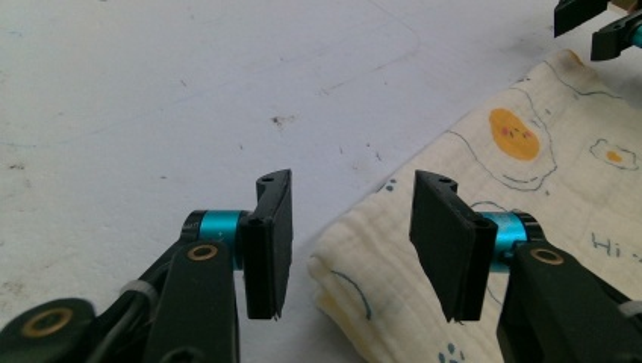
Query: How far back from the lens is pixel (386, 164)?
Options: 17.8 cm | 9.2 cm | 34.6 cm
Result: 17.8 cm
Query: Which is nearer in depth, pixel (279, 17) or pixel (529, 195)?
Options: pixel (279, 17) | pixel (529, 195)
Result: pixel (529, 195)
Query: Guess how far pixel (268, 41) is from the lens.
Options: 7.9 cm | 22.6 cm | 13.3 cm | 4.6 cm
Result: 22.6 cm
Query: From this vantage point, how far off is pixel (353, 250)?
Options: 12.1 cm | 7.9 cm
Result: 12.1 cm
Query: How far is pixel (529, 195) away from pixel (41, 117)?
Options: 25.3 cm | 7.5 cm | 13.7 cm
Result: 25.3 cm
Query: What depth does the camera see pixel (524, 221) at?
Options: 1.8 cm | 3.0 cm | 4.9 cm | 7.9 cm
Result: 7.9 cm
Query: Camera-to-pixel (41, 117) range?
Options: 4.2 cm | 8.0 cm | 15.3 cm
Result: 15.3 cm
